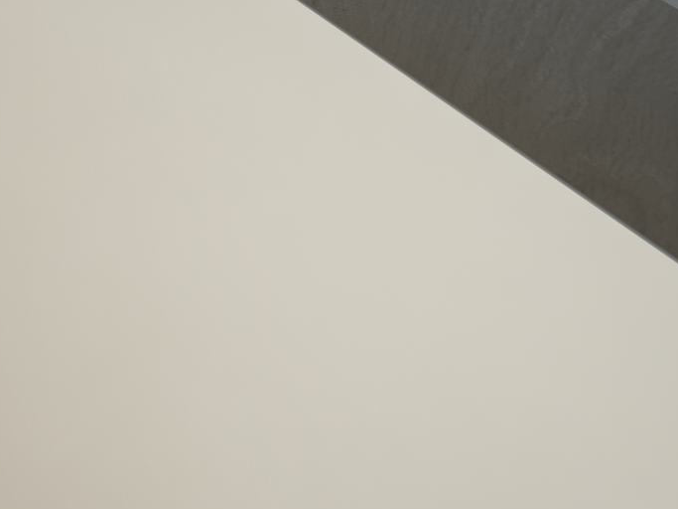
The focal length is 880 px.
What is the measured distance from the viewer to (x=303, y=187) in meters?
0.22

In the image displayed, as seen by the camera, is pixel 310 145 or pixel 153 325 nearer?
pixel 310 145

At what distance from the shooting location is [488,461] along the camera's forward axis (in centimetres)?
21

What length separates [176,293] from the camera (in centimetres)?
28

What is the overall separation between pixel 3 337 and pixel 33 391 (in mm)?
26

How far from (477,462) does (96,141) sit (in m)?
0.15

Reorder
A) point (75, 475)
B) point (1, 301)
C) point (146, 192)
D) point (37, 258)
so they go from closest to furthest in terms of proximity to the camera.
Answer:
point (146, 192)
point (37, 258)
point (1, 301)
point (75, 475)

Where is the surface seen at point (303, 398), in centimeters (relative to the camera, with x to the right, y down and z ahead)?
(-1, 4, 26)

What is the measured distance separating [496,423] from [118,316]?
6.1 inches

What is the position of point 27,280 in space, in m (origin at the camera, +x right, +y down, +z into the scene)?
(-0.12, 0.01, 0.35)

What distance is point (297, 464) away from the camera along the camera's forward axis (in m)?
0.27

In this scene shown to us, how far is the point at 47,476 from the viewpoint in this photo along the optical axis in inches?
16.9

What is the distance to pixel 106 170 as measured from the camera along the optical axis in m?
0.27

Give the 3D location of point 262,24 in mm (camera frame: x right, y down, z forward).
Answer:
(-18, -53, 199)

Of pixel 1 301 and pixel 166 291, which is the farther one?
pixel 1 301

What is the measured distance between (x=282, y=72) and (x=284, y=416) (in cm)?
11

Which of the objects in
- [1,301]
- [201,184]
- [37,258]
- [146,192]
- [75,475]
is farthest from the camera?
[75,475]

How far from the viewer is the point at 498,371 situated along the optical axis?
0.65 feet

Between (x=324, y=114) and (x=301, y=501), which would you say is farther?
(x=301, y=501)

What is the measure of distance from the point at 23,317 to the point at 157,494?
3.5 inches

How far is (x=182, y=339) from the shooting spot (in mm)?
288

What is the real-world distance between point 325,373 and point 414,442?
31 mm

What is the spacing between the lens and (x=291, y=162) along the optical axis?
0.70 feet
